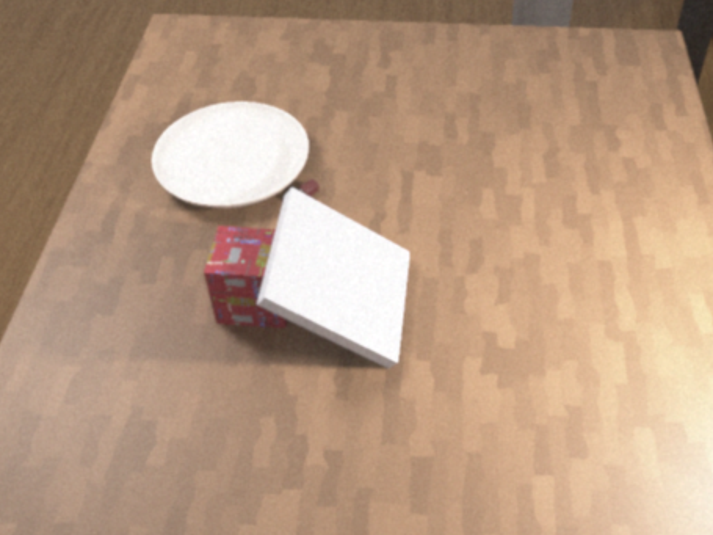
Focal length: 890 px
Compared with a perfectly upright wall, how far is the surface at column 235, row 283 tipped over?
1°
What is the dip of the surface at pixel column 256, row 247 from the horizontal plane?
0°
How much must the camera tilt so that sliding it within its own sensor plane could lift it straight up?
49°
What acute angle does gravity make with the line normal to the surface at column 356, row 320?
36°
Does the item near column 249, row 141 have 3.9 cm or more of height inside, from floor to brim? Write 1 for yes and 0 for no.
0
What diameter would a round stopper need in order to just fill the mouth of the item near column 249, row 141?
18.7 cm
